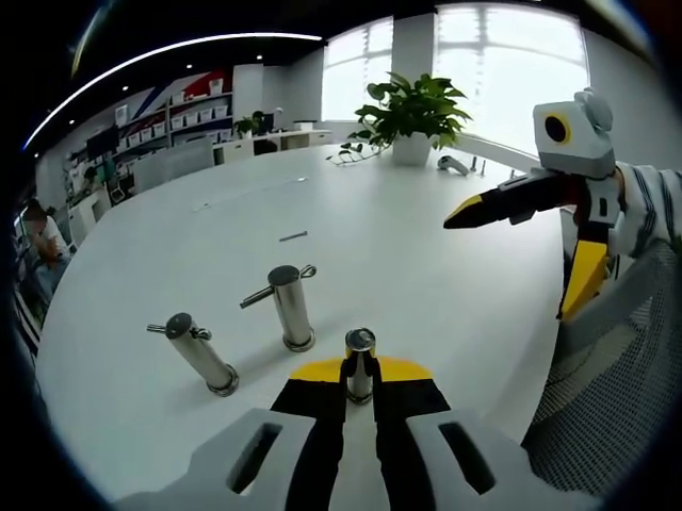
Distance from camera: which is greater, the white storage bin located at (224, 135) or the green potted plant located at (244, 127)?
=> The white storage bin
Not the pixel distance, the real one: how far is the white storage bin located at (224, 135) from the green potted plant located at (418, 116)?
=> ~5025mm
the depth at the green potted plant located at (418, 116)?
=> ~609mm
